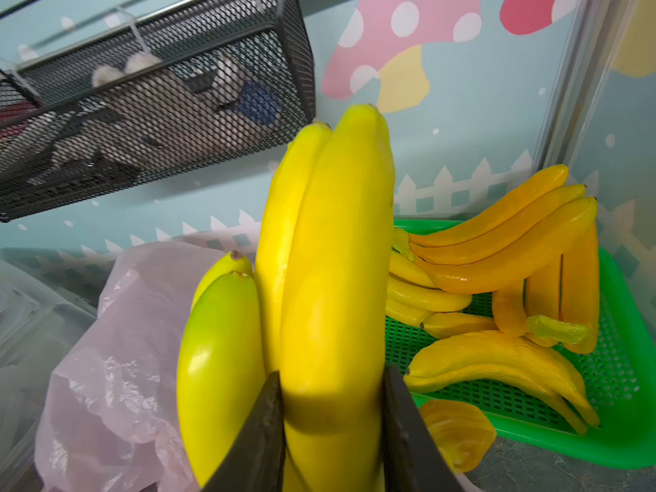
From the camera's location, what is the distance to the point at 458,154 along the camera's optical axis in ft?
1.47

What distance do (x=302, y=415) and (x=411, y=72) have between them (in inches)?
16.14

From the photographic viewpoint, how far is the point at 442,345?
1.107 ft

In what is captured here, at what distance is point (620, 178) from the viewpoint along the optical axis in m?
0.33

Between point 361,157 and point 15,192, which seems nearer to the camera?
point 361,157

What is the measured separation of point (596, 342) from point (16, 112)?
0.71 metres

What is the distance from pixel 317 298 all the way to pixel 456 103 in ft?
1.40

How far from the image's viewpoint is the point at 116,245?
0.59 metres

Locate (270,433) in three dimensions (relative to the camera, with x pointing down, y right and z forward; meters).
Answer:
(0.045, -0.015, 0.073)

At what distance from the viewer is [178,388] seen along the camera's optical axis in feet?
0.32

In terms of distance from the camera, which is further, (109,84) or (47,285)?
(47,285)

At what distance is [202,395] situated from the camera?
0.09 m

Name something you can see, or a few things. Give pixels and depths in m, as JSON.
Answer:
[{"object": "green basket", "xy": [639, 405], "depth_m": 0.257}]

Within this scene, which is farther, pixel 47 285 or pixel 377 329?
pixel 47 285

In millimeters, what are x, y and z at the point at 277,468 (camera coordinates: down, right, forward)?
(58, -14, 79)

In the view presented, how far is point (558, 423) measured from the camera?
1.056 ft

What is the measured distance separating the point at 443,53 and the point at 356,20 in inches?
4.79

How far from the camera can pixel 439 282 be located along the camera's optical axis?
0.38 m
